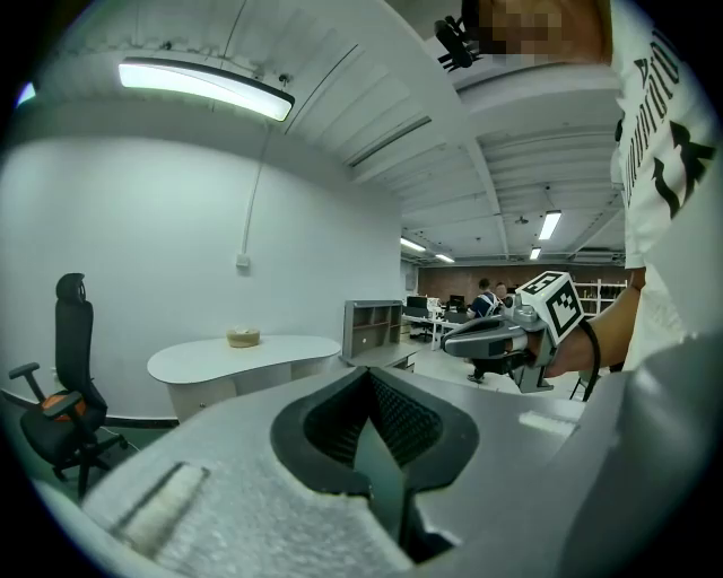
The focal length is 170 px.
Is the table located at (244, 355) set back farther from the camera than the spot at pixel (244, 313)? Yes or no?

No.

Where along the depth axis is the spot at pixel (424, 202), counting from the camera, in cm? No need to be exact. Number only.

251

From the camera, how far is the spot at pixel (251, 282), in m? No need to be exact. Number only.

1.09

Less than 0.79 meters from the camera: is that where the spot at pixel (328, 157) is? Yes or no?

No.

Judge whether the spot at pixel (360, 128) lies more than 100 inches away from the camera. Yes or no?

No.

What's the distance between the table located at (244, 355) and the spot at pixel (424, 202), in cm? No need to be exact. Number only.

295

